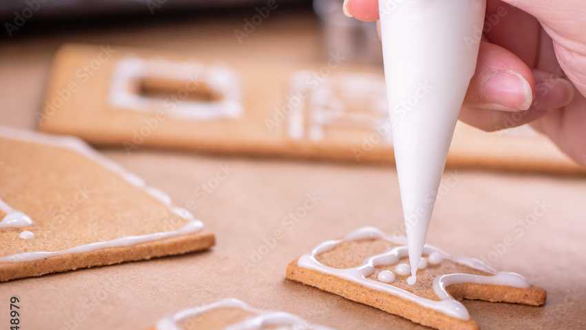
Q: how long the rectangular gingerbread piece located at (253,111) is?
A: About 17.9 centimeters.
